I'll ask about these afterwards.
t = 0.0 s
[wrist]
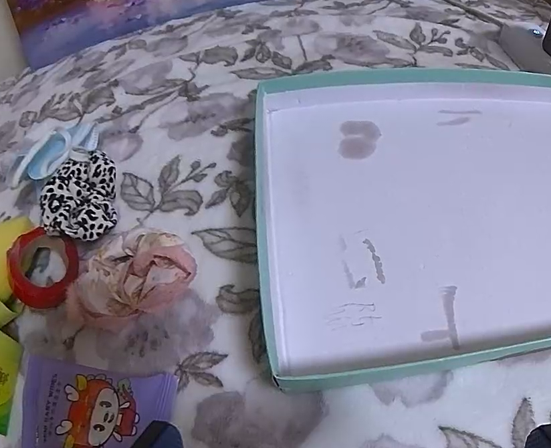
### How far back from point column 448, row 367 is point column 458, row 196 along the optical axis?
76 mm

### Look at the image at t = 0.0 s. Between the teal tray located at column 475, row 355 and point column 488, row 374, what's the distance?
34 mm

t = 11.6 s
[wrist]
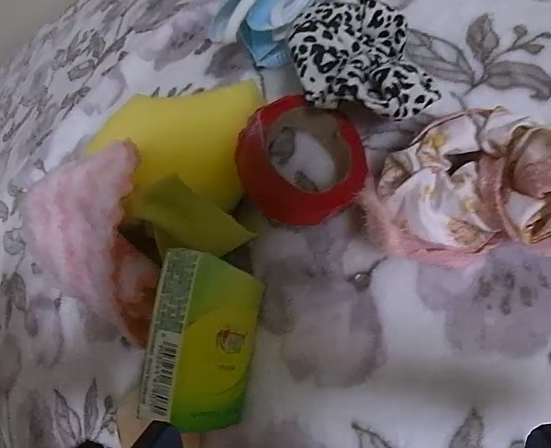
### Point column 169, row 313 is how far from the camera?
140 mm

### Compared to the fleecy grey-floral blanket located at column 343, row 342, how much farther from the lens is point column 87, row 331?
74 mm

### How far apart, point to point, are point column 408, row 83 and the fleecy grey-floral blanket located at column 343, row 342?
106 mm

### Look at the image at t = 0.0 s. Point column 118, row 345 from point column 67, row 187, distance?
121 mm

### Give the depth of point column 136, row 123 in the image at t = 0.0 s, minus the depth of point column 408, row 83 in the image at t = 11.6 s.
212 mm

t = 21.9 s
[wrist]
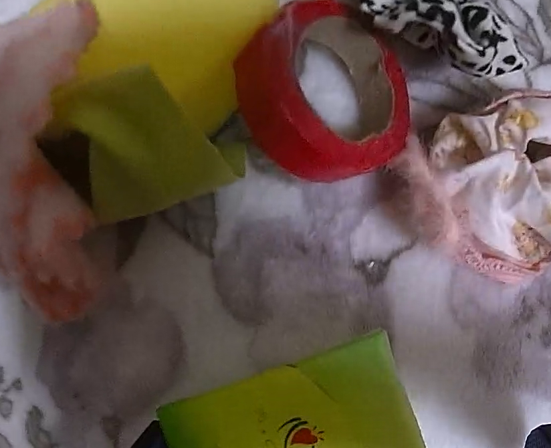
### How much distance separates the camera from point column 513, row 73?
127 mm

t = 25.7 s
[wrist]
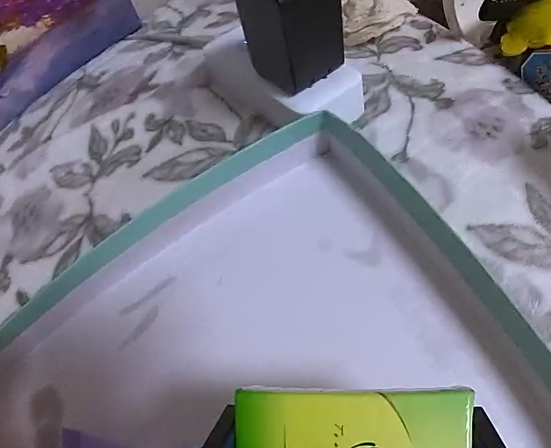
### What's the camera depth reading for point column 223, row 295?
199 mm

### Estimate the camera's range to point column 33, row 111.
357 mm

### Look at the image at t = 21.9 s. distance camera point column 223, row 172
107 mm

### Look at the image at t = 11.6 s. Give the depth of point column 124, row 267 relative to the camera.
154 mm

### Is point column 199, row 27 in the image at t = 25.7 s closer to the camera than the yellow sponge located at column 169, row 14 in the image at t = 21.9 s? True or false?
False

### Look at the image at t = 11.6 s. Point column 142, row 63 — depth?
298 mm

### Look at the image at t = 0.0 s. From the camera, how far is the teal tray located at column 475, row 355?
163 mm

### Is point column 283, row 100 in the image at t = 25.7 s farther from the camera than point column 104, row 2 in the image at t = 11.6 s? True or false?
False

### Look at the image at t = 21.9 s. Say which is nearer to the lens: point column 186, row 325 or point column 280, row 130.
Point column 280, row 130

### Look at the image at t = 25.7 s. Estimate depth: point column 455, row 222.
194 mm

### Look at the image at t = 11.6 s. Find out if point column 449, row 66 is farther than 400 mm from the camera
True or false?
False

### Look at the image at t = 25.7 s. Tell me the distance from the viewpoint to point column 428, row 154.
220 mm

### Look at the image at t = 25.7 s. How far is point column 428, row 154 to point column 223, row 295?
135 mm

